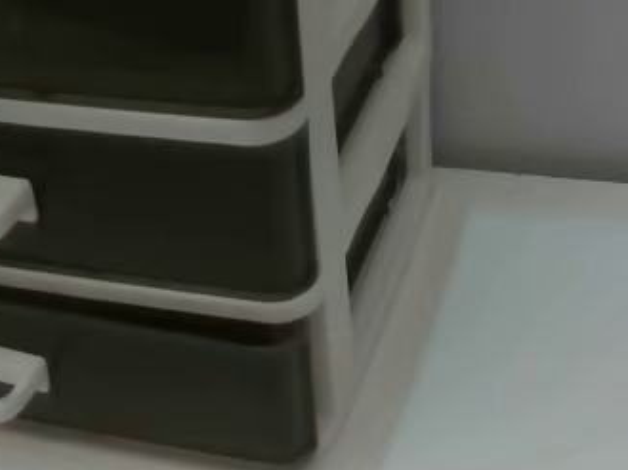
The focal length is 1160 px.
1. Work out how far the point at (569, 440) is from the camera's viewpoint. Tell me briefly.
Maybe 522 mm.
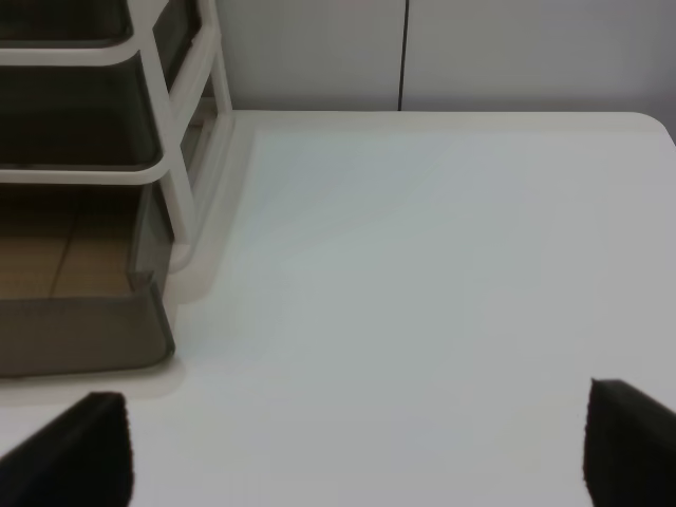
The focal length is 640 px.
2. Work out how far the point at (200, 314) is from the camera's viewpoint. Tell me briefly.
Maybe 466 mm.
